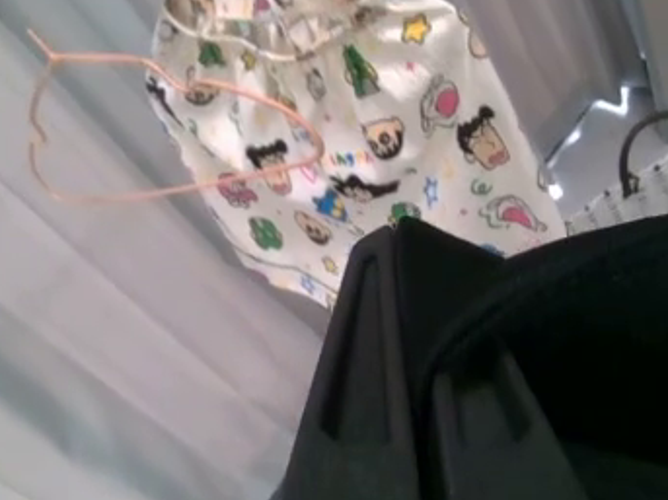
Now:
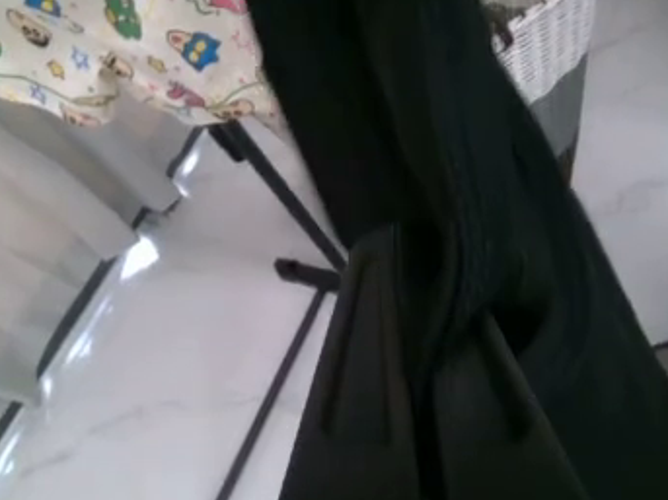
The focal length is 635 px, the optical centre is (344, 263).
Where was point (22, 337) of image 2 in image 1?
[248, 488]
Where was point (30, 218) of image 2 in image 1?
[272, 372]
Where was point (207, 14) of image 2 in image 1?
[497, 228]
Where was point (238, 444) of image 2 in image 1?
out of view
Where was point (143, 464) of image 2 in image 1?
out of view
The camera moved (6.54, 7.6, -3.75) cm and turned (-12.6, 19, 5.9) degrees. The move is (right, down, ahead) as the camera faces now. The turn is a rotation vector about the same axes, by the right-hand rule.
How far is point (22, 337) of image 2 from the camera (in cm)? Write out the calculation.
In image 1: (248, 488)
Lens distortion: small
With the camera's turn undone = (248, 488) rotated by (12.6, -19, -5.9) degrees = (43, 374)
Parallax in y = 374 - 337 = 37 px
Pixels from centre = 374 - 263 = 111 px
Depth = (focal length * move down - pixels from centre * move ahead) / parallax = (635 * 7.6 - 111 * (-3.75)) / 37 = (4826 - (-416.25)) / 37 = 5242.25 / 37 = 141.7 cm
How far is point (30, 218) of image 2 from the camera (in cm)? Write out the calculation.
In image 1: (272, 372)
Lens distortion: small
With the camera's turn undone = (272, 372) rotated by (12.6, -19, -5.9) degrees = (50, 253)
Parallax in y = 253 - 218 = 35 px
Pixels from centre = 253 - 263 = -10 px
Depth = (focal length * move down - pixels from centre * move ahead) / parallax = (635 * 7.6 - (-10) * (-3.75)) / 35 = (4826 - 37.5) / 35 = 4788.5 / 35 = 136.8 cm
